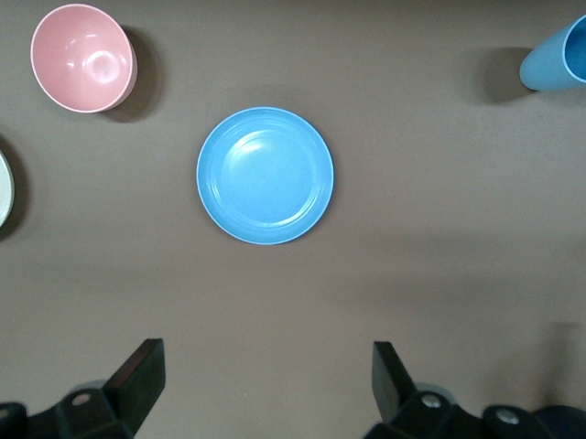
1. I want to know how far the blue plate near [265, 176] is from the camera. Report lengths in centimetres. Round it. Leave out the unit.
53
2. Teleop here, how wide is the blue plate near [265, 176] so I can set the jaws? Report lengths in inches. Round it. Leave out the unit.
8
